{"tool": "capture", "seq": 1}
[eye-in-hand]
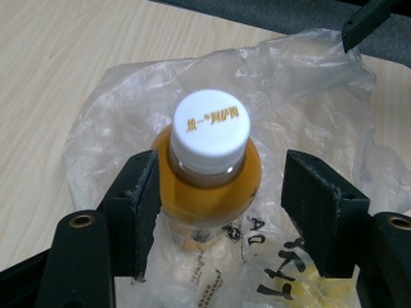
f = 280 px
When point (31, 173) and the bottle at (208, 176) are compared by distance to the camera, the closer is the bottle at (208, 176).
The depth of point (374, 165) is 0.215 m.
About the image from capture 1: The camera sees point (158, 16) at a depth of 0.360 m.
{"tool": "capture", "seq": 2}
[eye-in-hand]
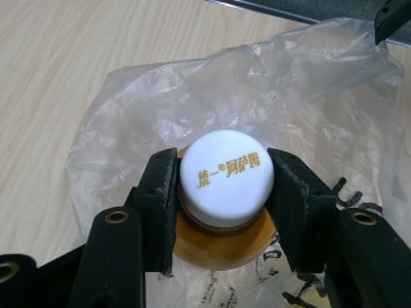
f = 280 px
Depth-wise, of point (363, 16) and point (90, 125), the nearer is point (90, 125).
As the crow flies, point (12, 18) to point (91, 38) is 0.102 m.
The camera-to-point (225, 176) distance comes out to 0.090 m.
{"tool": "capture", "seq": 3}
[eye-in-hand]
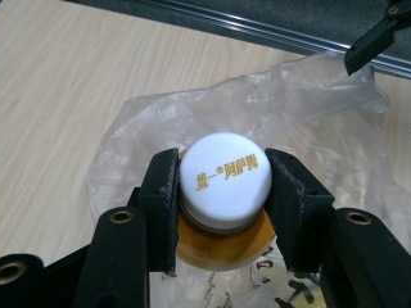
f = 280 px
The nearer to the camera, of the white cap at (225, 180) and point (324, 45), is the white cap at (225, 180).
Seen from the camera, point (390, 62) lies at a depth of 1.102 m.
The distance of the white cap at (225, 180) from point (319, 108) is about 0.249 m.
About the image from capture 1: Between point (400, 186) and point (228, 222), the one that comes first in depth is point (228, 222).
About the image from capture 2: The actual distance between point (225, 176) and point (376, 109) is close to 0.239 m.
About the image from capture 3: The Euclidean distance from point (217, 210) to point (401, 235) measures 0.273 m.
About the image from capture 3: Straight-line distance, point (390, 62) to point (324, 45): 0.258 m.
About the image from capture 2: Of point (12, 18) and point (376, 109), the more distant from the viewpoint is point (12, 18).
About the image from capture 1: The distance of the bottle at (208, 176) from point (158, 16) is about 0.317 m.
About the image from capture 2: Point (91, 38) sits 0.310 m from the camera.
